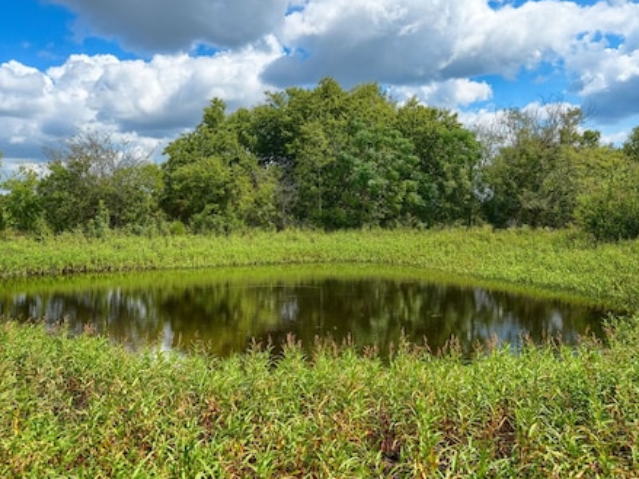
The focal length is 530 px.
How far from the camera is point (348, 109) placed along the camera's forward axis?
1511 inches

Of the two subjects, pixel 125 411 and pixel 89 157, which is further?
pixel 89 157

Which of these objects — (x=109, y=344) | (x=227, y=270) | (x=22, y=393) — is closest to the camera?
(x=22, y=393)

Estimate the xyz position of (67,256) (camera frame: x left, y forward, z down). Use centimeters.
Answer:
(1034, 2120, 71)

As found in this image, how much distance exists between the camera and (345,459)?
3958 millimetres

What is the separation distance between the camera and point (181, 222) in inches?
1237

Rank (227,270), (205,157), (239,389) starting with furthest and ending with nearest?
(205,157)
(227,270)
(239,389)

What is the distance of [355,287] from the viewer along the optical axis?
18.2m

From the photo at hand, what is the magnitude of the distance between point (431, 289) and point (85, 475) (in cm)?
1524

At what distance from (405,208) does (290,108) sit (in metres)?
11.6

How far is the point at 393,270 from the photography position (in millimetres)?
22674

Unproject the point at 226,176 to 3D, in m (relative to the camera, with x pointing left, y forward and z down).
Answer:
(5.52, 30.85, -3.71)

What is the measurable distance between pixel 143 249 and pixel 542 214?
22.9 m

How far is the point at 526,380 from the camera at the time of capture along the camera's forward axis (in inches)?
226

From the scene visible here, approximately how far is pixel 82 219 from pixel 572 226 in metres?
25.3

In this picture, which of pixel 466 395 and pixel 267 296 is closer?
pixel 466 395

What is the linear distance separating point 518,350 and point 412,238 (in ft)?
64.0

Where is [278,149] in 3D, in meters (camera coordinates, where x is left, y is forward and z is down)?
(3.11, 39.65, -6.84)

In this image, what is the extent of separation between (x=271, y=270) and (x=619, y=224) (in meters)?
14.2

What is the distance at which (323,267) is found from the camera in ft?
78.0

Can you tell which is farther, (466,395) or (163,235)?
(163,235)

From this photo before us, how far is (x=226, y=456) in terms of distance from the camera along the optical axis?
13.5 ft

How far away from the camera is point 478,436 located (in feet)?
15.7
